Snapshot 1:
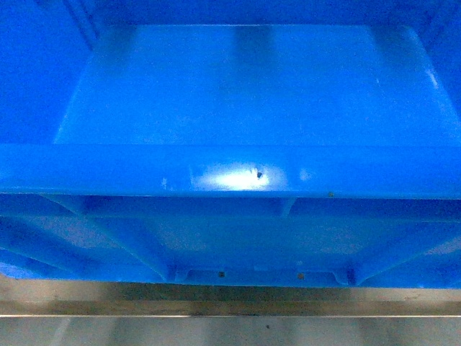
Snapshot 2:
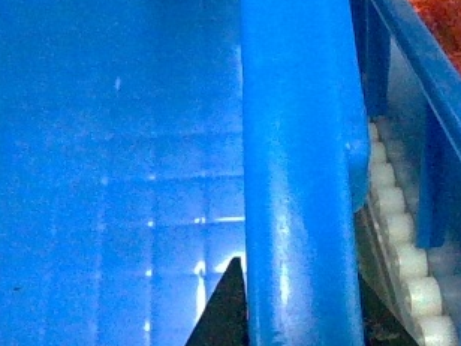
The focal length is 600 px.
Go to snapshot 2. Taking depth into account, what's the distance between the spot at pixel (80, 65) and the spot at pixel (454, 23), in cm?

around 40.0 cm

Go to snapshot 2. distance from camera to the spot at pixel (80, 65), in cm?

around 29.1 cm

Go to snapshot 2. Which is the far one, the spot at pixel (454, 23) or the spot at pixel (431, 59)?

the spot at pixel (454, 23)

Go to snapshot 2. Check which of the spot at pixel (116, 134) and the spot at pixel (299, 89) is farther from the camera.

the spot at pixel (116, 134)

